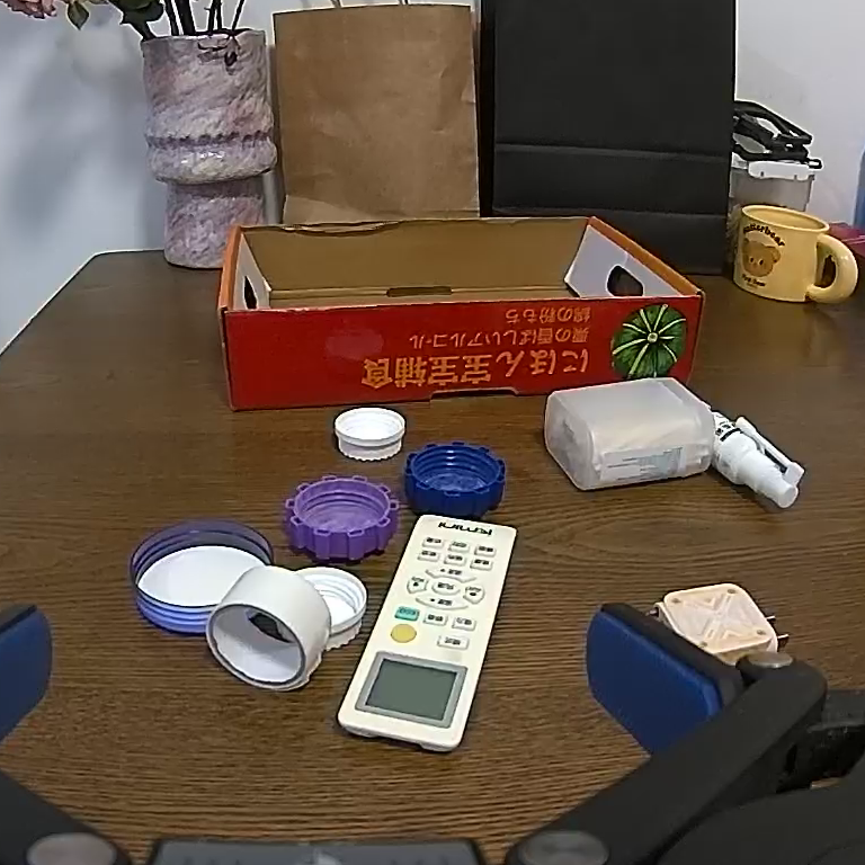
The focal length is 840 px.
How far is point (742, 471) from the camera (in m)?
0.425
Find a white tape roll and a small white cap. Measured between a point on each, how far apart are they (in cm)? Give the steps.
White tape roll: pixel (272, 625), depth ≈ 31.7 cm
Small white cap: pixel (366, 431), depth ≈ 48.1 cm
Difference in the image plane ≈ 8.3 cm
Depth difference = 48.1 - 31.7 = 16.4 cm
Total distance = √(difference in the image plane² + depth difference²) = √(8.3² + 16.4²) = 18.4 cm
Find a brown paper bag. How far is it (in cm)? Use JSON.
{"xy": [372, 86], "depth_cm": 79.6}
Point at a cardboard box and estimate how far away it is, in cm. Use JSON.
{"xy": [479, 305], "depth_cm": 51.7}
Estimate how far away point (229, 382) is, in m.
0.533
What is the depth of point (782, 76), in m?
0.812
